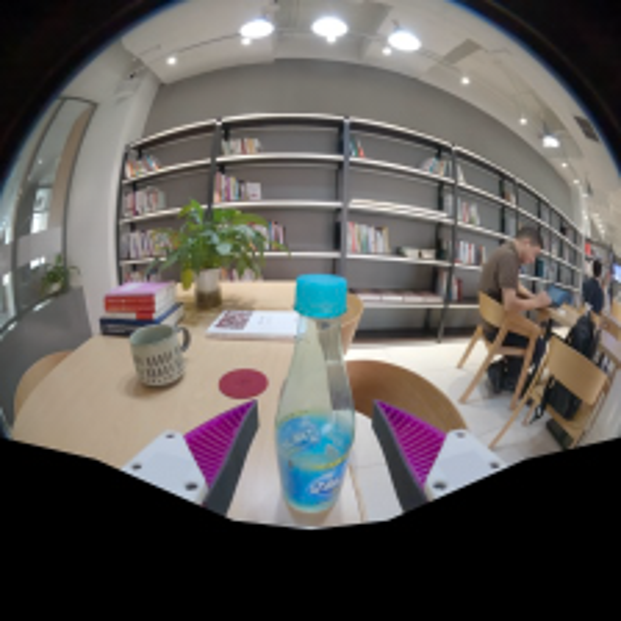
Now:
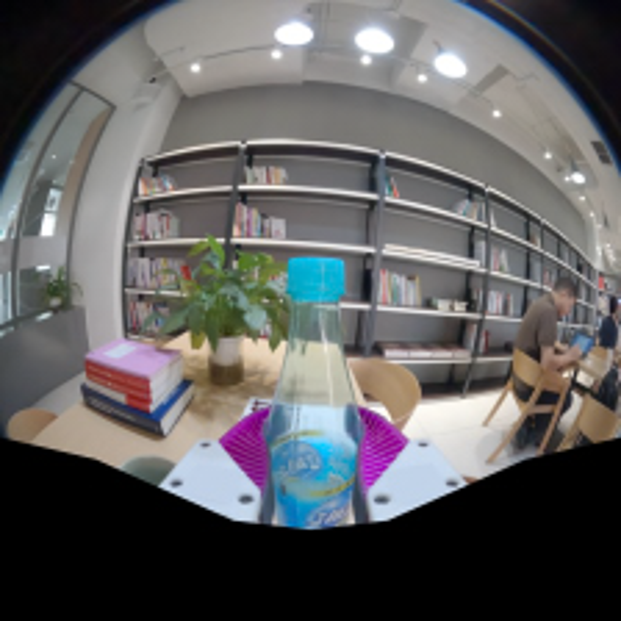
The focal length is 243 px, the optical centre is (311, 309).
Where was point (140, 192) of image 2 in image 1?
[127, 175]
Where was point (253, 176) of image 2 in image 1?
[229, 148]
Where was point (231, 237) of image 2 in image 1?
[212, 203]
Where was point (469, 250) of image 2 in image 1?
[439, 204]
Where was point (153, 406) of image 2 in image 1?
[156, 314]
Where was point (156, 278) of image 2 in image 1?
[147, 248]
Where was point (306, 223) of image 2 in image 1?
[279, 185]
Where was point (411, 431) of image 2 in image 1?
hidden
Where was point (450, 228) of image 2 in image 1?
[418, 184]
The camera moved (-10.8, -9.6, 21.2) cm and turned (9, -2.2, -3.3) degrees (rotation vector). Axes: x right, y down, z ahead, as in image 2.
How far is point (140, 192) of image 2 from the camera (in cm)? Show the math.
In image 1: (127, 175)
Lens distortion: too large to triangulate
Depth ~ 158.5 cm
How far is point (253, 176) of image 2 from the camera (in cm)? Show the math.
In image 1: (229, 148)
Lens distortion: too large to triangulate
Depth ~ 169.1 cm
